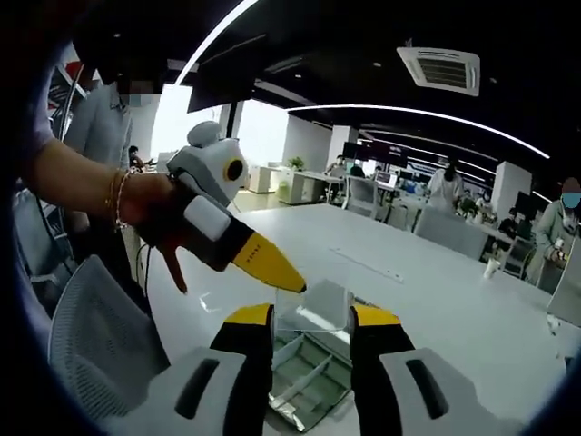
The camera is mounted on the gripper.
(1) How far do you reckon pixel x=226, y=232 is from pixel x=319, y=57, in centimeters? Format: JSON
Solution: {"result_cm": 329.5}
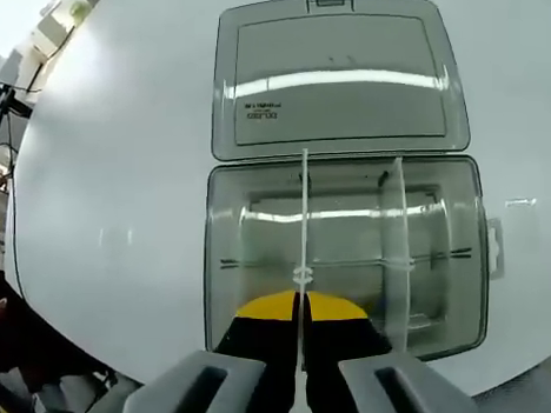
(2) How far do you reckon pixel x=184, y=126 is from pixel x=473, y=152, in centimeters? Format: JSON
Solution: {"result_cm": 25.8}
